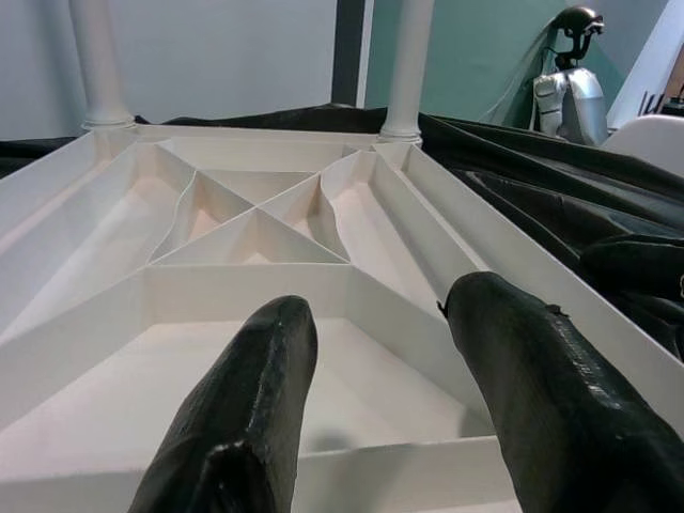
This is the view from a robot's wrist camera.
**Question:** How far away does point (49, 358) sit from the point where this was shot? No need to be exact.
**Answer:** 159mm

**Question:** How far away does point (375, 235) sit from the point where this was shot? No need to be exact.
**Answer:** 315mm

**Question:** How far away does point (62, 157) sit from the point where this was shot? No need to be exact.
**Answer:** 320mm

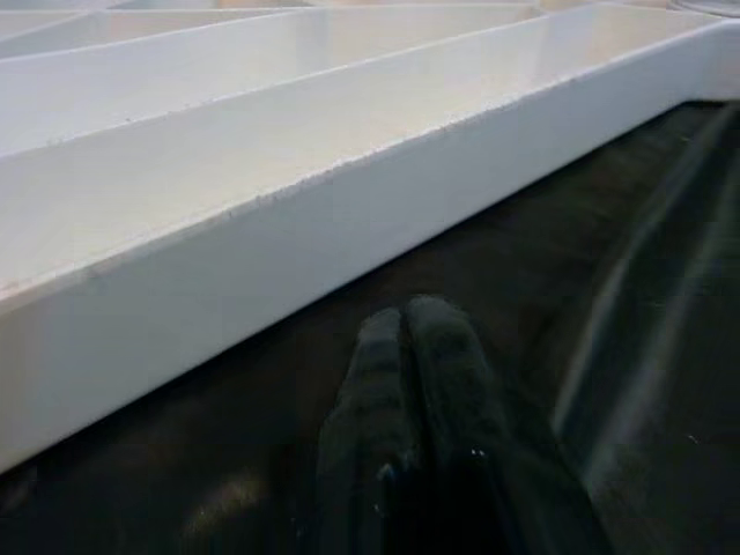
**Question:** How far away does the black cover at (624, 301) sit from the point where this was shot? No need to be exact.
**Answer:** 138mm

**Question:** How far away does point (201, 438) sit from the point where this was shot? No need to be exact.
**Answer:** 102mm

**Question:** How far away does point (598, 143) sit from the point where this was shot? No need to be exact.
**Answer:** 202mm

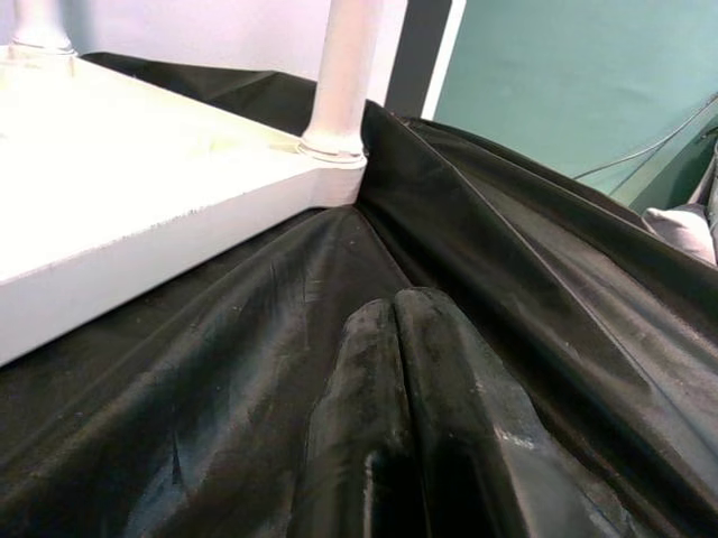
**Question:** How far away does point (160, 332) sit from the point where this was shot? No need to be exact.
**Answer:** 161mm

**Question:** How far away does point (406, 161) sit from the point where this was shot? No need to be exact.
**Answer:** 306mm

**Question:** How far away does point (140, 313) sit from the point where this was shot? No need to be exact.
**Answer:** 197mm

